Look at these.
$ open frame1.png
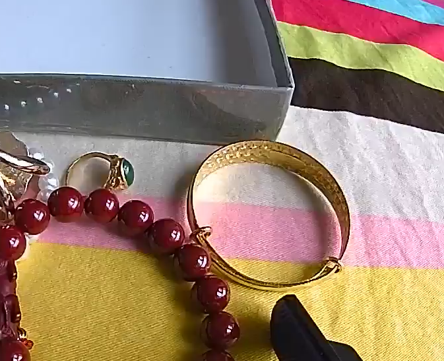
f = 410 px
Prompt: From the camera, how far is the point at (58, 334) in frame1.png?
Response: 10.7 centimeters

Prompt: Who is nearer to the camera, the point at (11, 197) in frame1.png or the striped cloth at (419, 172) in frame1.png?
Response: the point at (11, 197) in frame1.png

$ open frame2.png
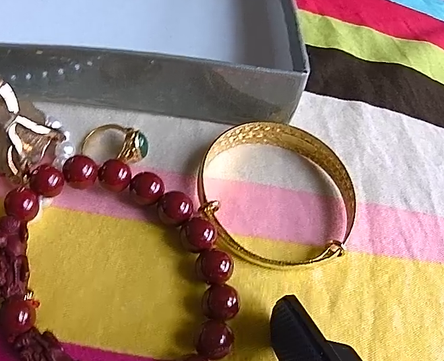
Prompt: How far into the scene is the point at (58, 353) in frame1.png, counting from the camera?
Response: 10.3 centimeters

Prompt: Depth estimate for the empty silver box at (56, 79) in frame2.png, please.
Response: 15.1 centimeters

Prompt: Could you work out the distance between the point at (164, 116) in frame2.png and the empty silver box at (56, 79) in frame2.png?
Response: 4.7 centimeters

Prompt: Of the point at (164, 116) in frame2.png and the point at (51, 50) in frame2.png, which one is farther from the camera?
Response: the point at (164, 116) in frame2.png

